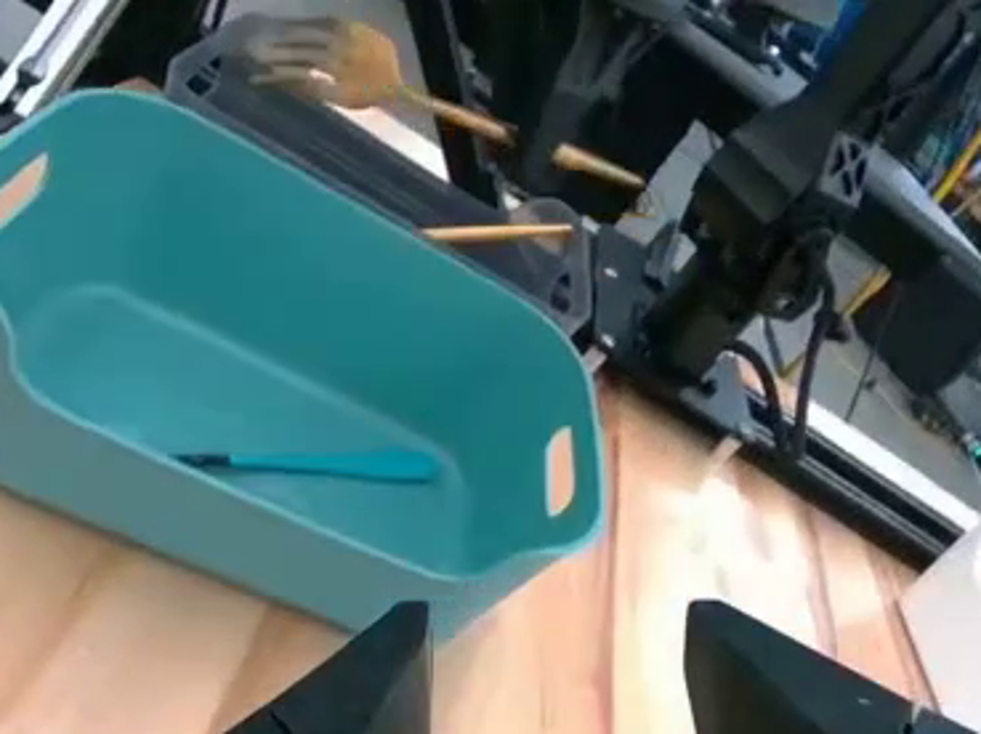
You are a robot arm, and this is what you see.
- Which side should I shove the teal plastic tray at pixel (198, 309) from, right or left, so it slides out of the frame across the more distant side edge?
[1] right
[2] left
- 2
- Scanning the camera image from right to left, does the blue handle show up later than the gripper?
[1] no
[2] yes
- 2
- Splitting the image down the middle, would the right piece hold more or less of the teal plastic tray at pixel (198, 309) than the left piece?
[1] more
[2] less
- 2
